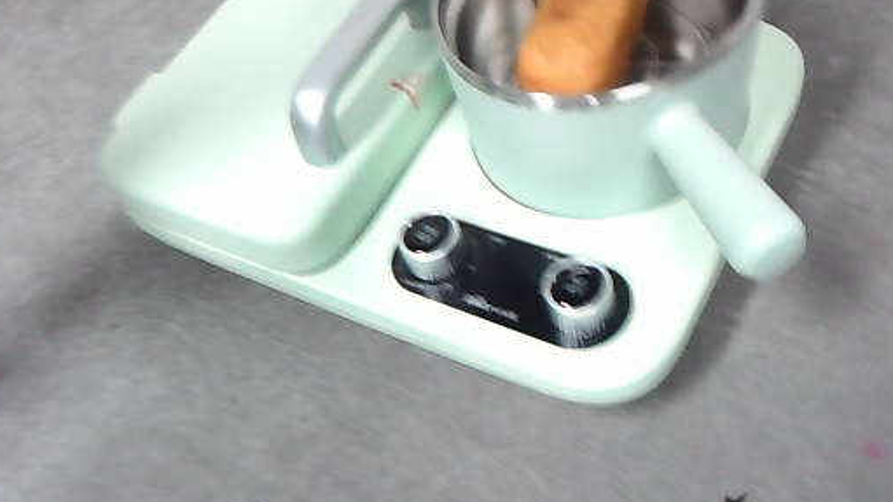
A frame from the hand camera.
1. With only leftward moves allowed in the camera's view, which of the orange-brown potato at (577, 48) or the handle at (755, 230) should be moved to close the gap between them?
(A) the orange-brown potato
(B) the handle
B
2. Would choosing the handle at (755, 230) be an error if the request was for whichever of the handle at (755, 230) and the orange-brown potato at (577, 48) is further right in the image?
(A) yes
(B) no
B
